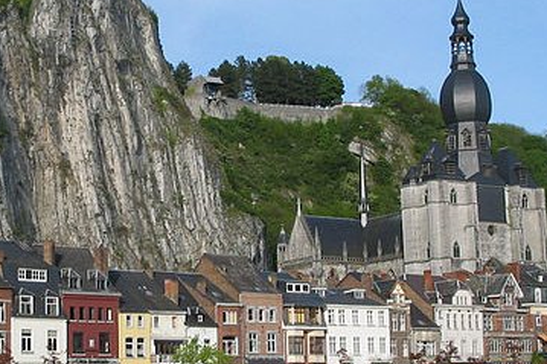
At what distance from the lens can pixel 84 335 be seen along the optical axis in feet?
249

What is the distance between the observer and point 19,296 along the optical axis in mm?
73454

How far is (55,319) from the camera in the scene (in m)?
74.5

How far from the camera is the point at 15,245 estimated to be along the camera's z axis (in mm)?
77550

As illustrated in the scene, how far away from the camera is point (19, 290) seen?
241 ft

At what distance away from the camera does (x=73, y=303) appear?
75.7m

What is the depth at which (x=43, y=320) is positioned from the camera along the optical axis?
73977mm
